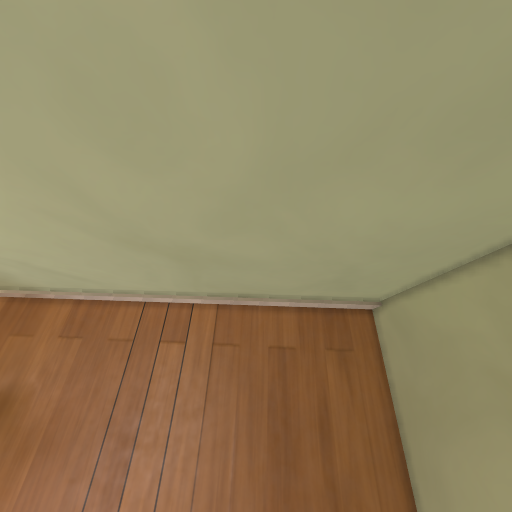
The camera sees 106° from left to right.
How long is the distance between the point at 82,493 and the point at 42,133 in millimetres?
1180

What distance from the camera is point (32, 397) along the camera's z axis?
84.0cm

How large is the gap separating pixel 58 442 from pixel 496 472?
1.40m

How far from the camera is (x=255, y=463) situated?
716 millimetres

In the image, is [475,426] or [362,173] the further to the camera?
[475,426]

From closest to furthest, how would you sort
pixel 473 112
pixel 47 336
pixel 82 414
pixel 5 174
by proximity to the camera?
pixel 473 112, pixel 5 174, pixel 82 414, pixel 47 336

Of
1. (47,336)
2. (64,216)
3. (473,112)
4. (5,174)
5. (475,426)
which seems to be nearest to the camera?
(473,112)

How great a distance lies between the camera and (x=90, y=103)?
0.20 m

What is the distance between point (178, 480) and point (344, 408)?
0.68 metres

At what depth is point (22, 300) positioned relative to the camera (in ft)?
3.42

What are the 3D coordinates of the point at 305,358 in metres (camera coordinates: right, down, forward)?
(0.223, 0.462, 0.863)

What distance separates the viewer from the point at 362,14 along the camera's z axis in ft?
0.47

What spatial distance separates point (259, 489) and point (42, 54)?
1.16m

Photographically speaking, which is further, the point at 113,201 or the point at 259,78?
the point at 113,201

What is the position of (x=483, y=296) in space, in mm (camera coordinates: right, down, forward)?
(549, 98, 462)

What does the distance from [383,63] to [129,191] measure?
0.36 metres

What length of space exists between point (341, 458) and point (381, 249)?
811 mm

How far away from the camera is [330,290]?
764 mm

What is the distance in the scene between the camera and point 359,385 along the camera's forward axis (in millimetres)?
810

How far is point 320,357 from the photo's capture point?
86.2 centimetres

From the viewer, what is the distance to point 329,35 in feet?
0.51

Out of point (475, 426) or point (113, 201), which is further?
point (475, 426)

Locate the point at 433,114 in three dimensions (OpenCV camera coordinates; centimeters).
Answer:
(18.6, -14.8, 20.1)
